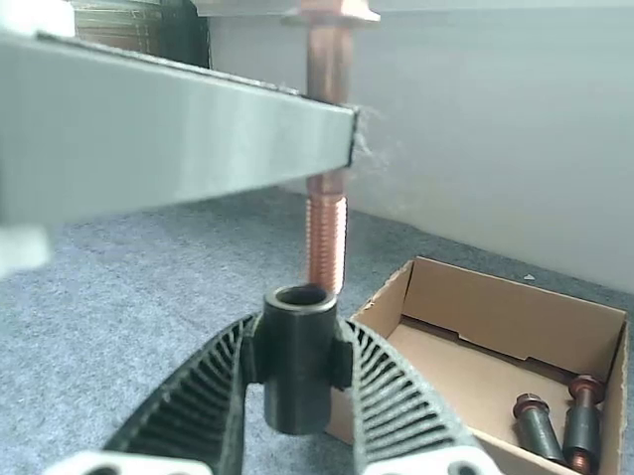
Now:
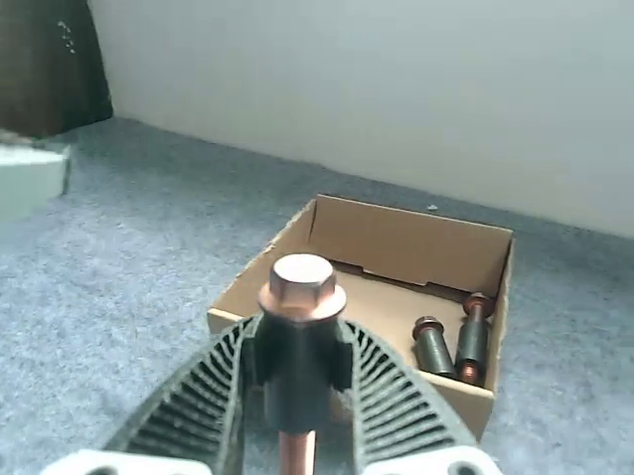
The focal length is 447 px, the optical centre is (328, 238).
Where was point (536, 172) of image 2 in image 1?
out of view
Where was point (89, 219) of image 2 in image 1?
[199, 259]
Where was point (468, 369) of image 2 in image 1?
[578, 459]
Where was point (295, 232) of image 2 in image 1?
[393, 291]
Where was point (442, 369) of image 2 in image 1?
[550, 454]
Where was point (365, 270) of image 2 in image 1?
[461, 337]
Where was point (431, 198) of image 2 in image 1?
[529, 268]
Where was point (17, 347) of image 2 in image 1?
[133, 371]
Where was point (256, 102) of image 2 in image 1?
[356, 163]
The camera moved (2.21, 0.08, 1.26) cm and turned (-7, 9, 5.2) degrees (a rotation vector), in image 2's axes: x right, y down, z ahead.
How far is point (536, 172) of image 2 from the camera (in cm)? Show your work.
Match in image 1: out of view, so can't triangulate
Estimated depth ≈ 42.6 cm
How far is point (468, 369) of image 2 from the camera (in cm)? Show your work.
Match in image 1: (578, 459)
Lens distortion: small
Without the rotation = (578, 459) rotated by (7, -9, -5.2) degrees = (498, 364)
Parallax in x = 498 - 468 = 30 px
Pixels from centre = 498 - 328 = 170 px
Depth = (focal length · move right - pixels from centre · move ahead) / parallax = (447 · 2.21 - 170 · 1.26) / 30 = (987.87 - 214.2) / 30 = 773.67 / 30 = 25.8 cm
